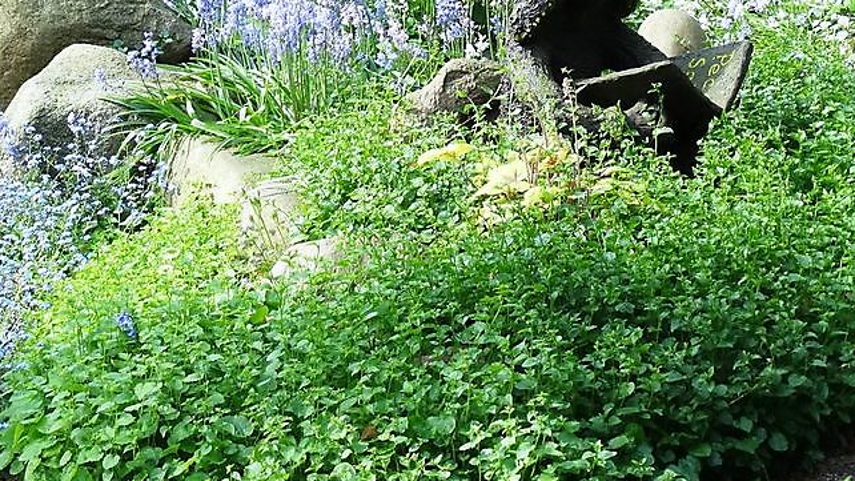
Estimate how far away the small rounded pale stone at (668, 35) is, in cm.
697.7
